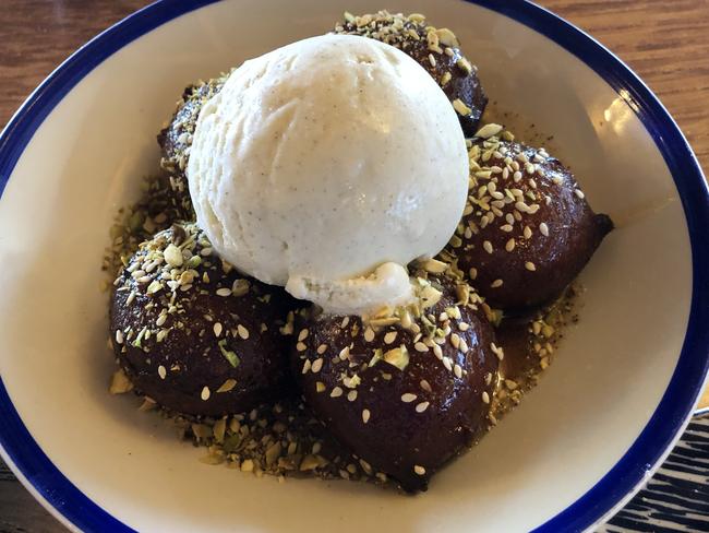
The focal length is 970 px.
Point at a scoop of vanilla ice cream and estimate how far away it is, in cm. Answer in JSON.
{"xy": [328, 170], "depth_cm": 19.6}
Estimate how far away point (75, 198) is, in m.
0.25
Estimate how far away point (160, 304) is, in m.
0.22
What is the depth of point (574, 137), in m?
0.26
